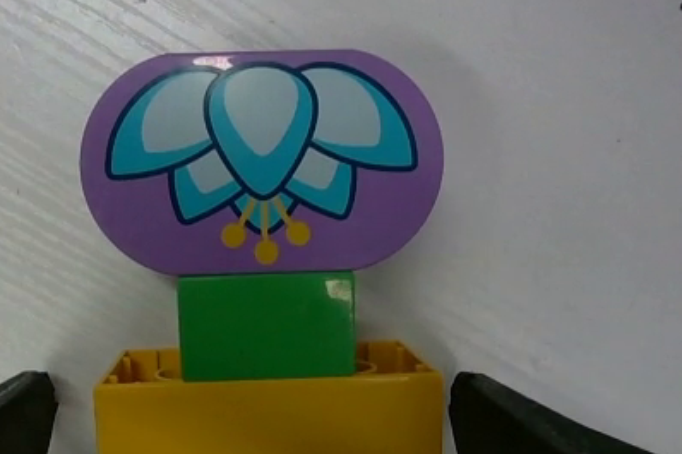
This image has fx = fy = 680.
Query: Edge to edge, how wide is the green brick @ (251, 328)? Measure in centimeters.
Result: 1.8 cm
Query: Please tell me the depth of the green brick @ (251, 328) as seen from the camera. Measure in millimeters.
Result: 119 mm
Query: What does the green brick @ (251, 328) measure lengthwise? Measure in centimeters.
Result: 3.0 cm
